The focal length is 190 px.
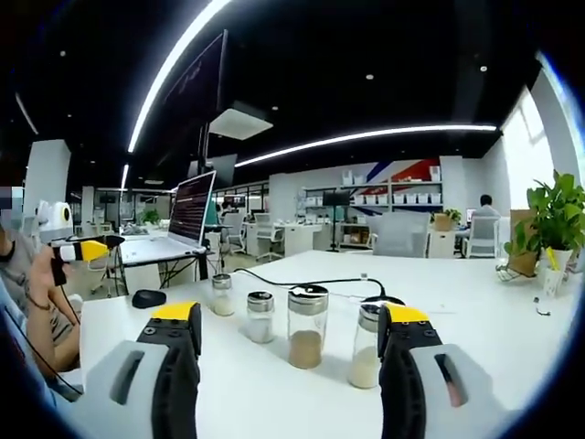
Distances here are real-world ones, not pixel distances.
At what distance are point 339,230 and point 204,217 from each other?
4.605 meters

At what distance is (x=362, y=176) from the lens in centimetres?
491.7

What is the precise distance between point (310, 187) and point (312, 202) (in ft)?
1.352

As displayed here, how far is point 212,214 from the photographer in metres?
1.971

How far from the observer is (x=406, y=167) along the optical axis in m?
4.153

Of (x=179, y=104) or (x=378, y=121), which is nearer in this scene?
(x=179, y=104)

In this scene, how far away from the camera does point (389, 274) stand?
646mm

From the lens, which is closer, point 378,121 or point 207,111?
point 207,111

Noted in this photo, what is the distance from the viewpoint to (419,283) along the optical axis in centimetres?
50.5

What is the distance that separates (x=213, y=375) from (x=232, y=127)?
3.404 meters

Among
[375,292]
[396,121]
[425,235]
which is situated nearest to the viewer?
[375,292]

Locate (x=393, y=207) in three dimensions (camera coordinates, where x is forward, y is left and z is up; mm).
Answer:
(4277, -2518, 299)

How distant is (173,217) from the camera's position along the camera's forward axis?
723 mm

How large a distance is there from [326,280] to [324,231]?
11.552 ft

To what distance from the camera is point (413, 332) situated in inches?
2.49

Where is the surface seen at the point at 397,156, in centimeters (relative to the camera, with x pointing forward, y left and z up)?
(431.0, -276.7, 163.0)

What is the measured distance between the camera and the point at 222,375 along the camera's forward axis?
0.192m

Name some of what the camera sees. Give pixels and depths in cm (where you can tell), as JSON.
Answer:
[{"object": "seasoning bottle", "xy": [306, 326], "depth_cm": 21.9}, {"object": "white table", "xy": [475, 311]}]
